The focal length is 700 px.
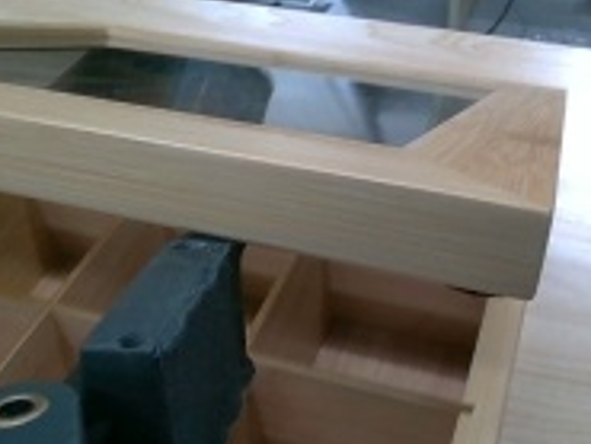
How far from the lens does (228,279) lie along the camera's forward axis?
89mm

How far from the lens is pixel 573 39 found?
5.633 ft

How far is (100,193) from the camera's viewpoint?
113 millimetres

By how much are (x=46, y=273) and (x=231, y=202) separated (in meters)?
0.253

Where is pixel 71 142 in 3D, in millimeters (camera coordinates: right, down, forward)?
(-33, -12, 108)

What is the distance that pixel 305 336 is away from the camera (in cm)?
27.2

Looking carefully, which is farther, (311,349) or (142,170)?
(311,349)

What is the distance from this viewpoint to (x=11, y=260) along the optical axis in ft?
1.023

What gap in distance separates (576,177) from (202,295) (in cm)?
32.9

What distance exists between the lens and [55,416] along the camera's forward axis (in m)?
0.067

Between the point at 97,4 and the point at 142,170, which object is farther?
the point at 97,4

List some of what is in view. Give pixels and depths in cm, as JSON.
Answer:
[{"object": "lid", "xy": [183, 174], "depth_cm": 10.3}, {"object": "open box", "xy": [474, 436], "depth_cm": 18.5}]

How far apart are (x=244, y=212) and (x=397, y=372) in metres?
0.198

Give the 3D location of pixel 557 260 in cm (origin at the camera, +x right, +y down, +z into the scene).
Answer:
(12.7, 1.9, 32.3)

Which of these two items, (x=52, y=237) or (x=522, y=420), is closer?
(x=522, y=420)

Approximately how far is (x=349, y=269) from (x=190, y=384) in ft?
0.661

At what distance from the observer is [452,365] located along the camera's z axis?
28.3 centimetres

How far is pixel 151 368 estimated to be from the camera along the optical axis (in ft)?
0.228
